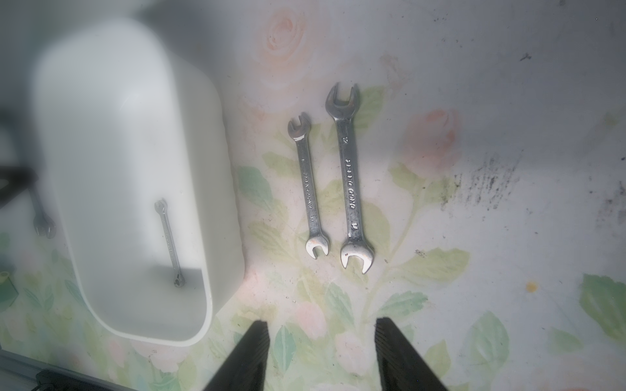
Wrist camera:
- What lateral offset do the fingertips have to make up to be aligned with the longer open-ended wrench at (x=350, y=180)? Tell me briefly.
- Probably 1.2 inches right.
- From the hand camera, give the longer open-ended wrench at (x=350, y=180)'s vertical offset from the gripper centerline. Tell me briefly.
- 0.7 inches up in the tool frame.
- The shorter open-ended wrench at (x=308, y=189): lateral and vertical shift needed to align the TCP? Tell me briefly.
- It needs 0.3 inches left and 0.2 inches up.
